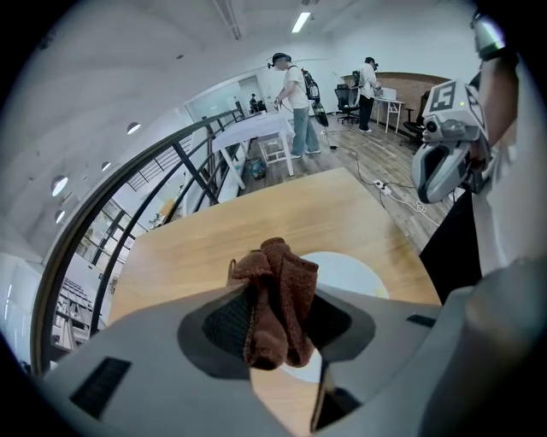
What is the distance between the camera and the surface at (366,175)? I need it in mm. About 1305 mm from the camera.
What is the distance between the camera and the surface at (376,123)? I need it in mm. About 2472 mm from the camera.
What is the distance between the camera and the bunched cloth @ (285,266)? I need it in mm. About 86 mm from the camera.
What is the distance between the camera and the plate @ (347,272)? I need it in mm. About 146 mm from the camera.
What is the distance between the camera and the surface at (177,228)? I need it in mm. About 331 mm from the camera.
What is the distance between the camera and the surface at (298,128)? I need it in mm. About 1631 mm from the camera.
